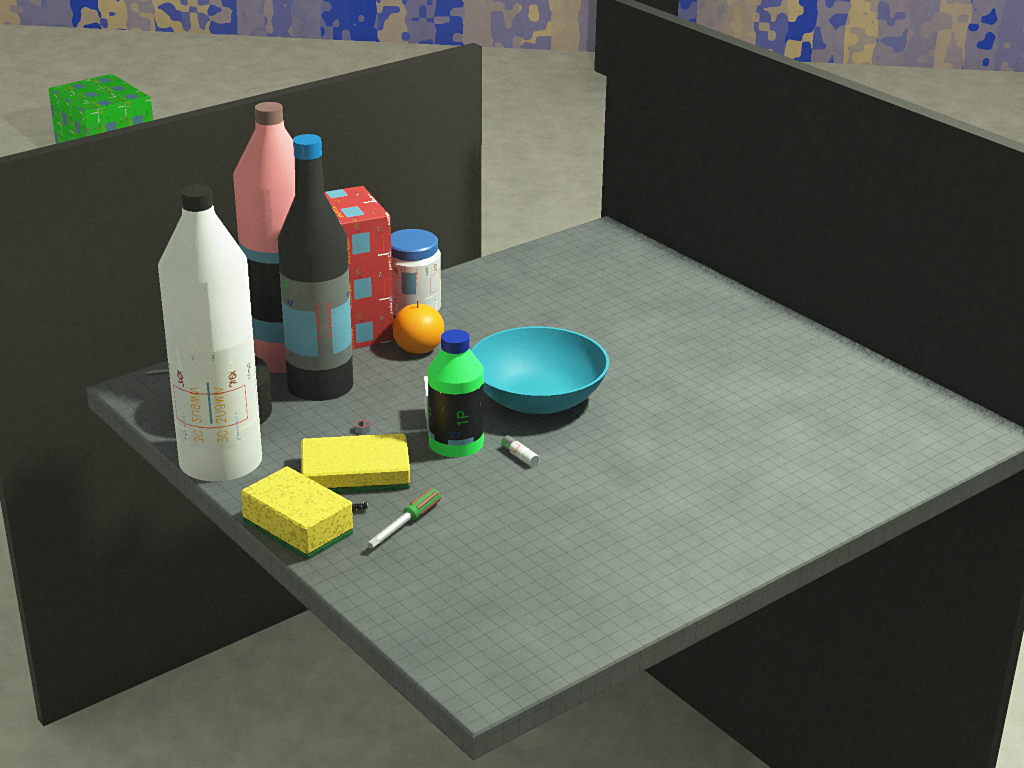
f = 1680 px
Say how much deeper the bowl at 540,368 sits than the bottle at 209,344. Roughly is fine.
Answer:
0.3 m.
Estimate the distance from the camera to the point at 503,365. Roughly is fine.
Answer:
1.9 m.
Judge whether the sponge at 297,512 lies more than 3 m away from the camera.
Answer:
No.
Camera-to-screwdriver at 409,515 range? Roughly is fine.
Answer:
1.7 m.
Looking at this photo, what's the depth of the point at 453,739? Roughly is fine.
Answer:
1.5 m.
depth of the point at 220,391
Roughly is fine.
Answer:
1.7 m.
